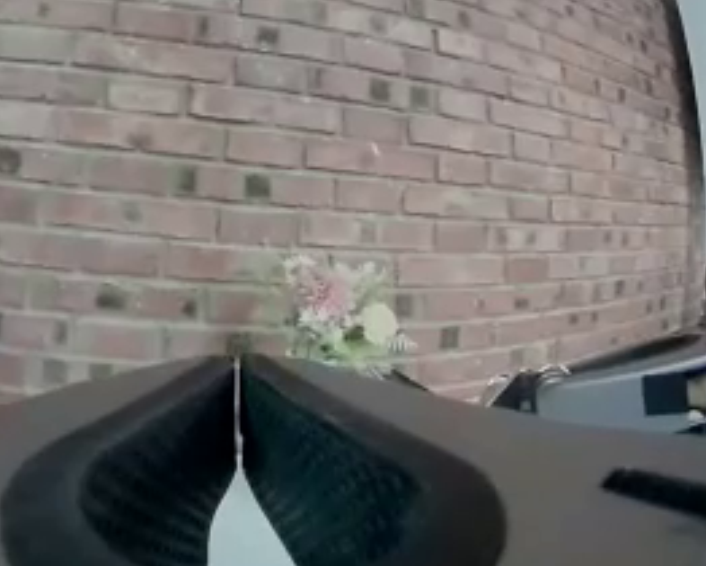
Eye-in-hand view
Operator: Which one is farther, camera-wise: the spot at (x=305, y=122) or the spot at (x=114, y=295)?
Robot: spot at (x=305, y=122)
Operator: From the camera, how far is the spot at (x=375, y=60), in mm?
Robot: 642
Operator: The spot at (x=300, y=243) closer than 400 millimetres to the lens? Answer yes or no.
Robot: no
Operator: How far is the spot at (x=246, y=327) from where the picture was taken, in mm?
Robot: 614
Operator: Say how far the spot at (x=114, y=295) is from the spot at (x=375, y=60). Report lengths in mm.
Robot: 572
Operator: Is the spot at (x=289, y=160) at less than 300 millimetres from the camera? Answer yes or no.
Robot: no
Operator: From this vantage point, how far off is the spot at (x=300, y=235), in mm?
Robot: 629
